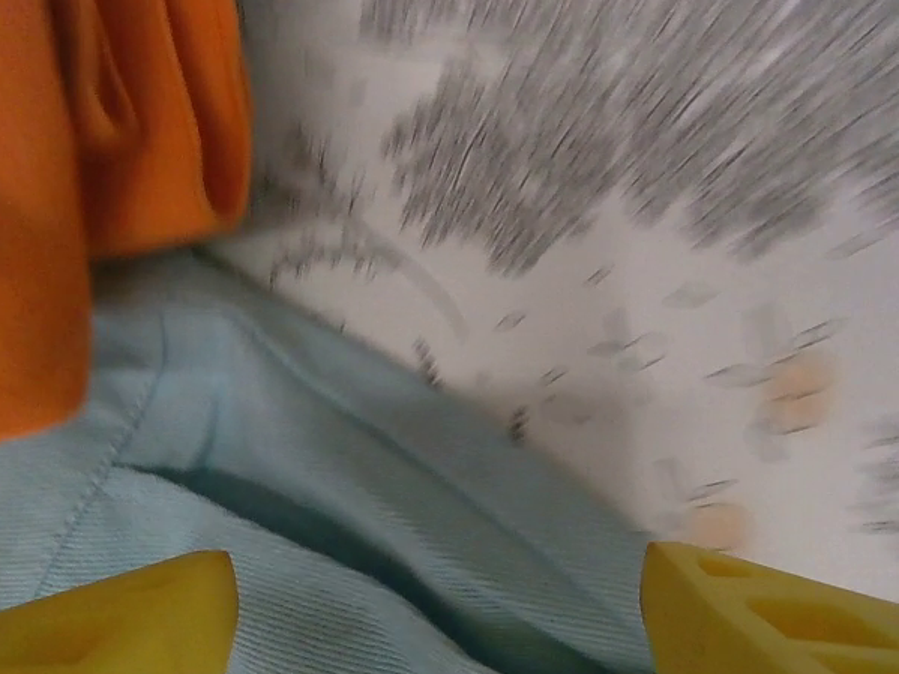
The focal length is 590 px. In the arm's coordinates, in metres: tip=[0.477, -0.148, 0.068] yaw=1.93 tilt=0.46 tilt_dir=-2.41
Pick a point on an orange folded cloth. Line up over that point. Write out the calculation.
Orange folded cloth: pixel (29, 195)
Going straight down, the gripper lands at: (464, 510)
Offset right in the image: about -0.056 m
Offset up in the image: about 0.059 m
Image right, in the arm's axes = (cos(yaw), sin(yaw)) = (cos(1.93), sin(1.93)) = (-0.352, 0.936)
Image up, in the arm's axes = (-sin(yaw), cos(yaw)) = (-0.936, -0.352)
Move = offset right * image right + offset up * image up = -0.056 * (-0.352, 0.936) + 0.059 * (-0.936, -0.352) = (-0.036, -0.073) m
New position = tip + move = (0.477, -0.148) + (-0.036, -0.073) = (0.441, -0.221) m
Distance to move = sqrt((-0.036)^2 + (-0.073)^2) = 0.081 m
Lined up to begin with (within 0.02 m)? 0.081 >= 0.02, so no
